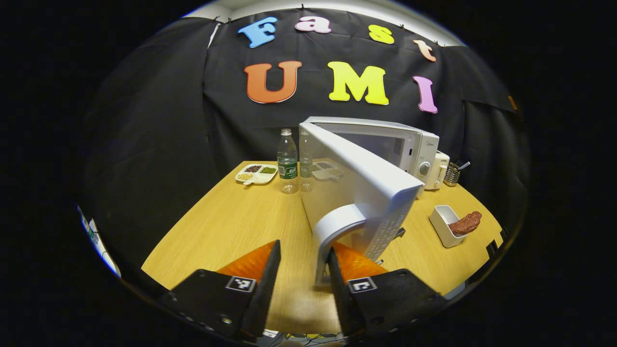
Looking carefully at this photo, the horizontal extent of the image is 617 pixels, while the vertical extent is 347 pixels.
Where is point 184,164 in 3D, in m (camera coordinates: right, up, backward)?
(-0.604, 0.067, -0.576)

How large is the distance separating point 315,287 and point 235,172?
563 millimetres

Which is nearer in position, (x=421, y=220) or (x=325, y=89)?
(x=421, y=220)

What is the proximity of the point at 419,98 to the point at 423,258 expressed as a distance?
0.933 m

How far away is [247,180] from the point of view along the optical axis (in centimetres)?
51.6

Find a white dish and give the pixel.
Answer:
(444, 225)

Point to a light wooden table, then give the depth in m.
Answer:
(231,227), 0.321 m

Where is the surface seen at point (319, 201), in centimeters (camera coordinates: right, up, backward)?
(1.9, -4.4, -23.5)

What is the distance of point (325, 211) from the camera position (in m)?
0.210

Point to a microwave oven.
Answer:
(385, 144)

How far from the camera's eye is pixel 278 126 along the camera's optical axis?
28.10 inches

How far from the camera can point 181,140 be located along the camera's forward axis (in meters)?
0.537

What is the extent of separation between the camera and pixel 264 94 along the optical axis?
2.128 feet

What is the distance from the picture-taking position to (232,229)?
12.44 inches

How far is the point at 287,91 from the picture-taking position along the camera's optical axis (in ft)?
2.142

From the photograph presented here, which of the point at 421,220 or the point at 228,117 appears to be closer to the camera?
the point at 421,220

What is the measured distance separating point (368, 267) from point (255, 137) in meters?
0.764

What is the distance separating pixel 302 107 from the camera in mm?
690

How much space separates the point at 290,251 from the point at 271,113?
0.684 meters

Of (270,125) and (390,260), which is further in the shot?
(270,125)
